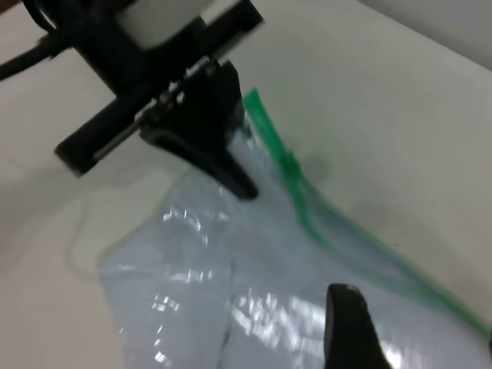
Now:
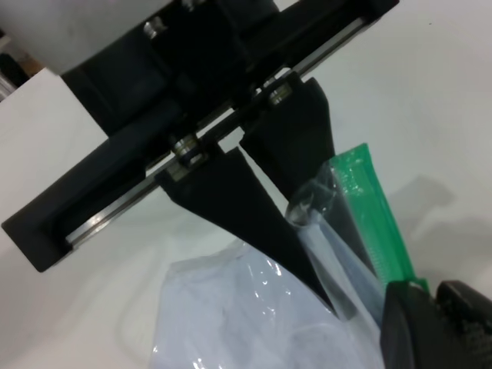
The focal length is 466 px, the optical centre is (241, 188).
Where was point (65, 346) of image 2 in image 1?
[13, 303]
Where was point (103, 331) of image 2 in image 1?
[47, 290]
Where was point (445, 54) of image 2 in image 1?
[315, 88]
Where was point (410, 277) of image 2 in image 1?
moved
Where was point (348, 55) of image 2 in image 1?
[248, 79]
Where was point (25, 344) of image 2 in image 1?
out of view
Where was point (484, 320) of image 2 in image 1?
on the gripper
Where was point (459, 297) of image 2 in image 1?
on the gripper
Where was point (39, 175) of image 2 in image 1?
out of view
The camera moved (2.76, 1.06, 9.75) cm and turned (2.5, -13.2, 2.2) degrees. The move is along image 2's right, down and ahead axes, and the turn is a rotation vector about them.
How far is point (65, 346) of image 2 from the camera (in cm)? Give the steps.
Match in image 1: (13, 303)
Lens distortion: small
Corrected for the turn = (13, 303) rotated by (-2.5, 13.2, -2.2) degrees = (137, 321)
Shift in x = 137 - 65 = 72 px
Pixels from centre = 137 - 241 = -104 px
Depth = (focal length * move right - pixels from centre * move ahead) / shift = (466 * 2.76 - (-104) * 9.75) / 72 = (1286.16 - (-1014)) / 72 = 2300.16 / 72 = 31.9 cm
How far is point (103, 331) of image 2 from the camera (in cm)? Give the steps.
Match in image 1: (47, 290)
Lens distortion: small
Corrected for the turn = (47, 290) rotated by (-2.5, 13.2, -2.2) degrees = (167, 309)
Shift in x = 167 - 103 = 64 px
Pixels from centre = 167 - 241 = -74 px
Depth = (focal length * move right - pixels from centre * move ahead) / shift = (466 * 2.76 - (-74) * 9.75) / 64 = (1286.16 - (-721.5)) / 64 = 2007.66 / 64 = 31.4 cm
